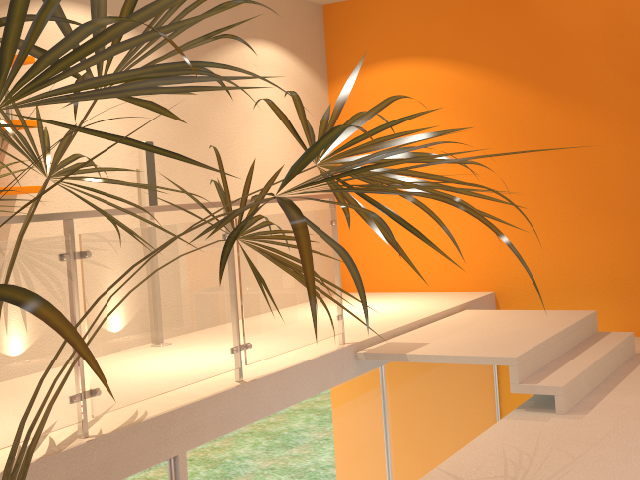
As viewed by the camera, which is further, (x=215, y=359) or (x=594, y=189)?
(x=594, y=189)

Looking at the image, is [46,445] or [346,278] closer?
[46,445]

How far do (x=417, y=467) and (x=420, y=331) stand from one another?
95 cm

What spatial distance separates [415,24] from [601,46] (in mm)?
1619

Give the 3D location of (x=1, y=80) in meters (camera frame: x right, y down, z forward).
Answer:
(-0.58, -0.29, 1.65)

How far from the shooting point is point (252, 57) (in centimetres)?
697

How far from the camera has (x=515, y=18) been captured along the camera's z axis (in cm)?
693

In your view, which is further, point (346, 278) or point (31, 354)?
point (346, 278)

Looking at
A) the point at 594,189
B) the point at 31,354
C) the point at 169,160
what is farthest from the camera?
the point at 594,189

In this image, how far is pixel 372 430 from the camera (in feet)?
18.2

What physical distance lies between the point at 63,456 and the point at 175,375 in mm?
697

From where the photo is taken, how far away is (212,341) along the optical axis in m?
4.26

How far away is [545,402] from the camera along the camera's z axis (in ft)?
16.1

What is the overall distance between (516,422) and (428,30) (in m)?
3.89

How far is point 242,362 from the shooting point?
4.97 meters

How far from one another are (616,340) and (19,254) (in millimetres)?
3957

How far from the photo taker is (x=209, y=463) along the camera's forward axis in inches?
167

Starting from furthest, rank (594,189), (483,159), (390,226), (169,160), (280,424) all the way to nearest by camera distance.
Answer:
(390,226) > (483,159) > (594,189) > (169,160) > (280,424)

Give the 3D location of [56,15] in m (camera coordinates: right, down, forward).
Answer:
(-0.60, -0.51, 2.04)

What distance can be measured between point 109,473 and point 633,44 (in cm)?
488

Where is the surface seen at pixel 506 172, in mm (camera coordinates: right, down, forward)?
(1515, -546, 7085)

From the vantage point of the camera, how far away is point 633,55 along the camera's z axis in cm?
646

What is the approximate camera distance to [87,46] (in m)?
1.58
